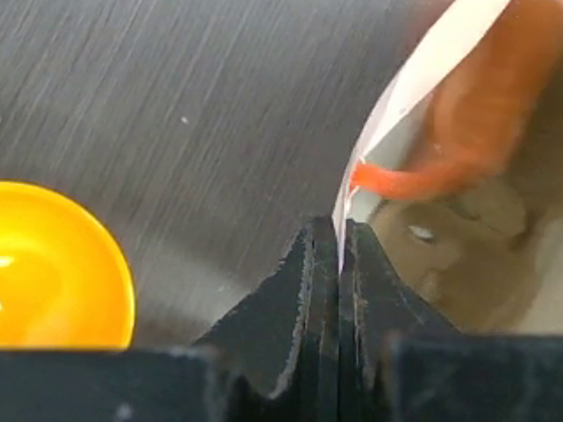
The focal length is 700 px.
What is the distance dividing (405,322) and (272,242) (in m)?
0.29

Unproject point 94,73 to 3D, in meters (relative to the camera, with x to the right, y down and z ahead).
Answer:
(-0.096, -0.071, 0.361)

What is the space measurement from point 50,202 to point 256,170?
0.11 m

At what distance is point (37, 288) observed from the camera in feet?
1.12

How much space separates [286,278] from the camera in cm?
10.7

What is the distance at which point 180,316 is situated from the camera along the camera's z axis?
38.0cm

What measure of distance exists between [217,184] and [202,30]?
82 mm

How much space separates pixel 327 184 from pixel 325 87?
0.176 feet

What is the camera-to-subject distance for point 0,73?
35.5 centimetres

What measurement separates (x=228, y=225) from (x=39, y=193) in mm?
105

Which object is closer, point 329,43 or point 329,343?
point 329,343

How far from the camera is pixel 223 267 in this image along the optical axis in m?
0.38

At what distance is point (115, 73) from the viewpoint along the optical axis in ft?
1.19

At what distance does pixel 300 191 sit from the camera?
1.255 feet

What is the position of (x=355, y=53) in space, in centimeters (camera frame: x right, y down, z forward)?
(4.1, -8.7, 37.9)

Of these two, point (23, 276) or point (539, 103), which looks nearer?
point (23, 276)

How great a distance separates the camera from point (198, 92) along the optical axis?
369 millimetres

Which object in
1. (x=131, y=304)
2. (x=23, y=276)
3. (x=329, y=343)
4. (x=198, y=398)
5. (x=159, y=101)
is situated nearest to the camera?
(x=198, y=398)

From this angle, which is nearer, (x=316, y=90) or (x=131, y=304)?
(x=131, y=304)

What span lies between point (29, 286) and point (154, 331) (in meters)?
0.07

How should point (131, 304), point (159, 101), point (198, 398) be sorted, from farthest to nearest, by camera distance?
1. point (159, 101)
2. point (131, 304)
3. point (198, 398)

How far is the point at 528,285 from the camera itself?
1.234 ft

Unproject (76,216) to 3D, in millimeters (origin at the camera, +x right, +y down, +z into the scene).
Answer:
(-89, 2, 314)
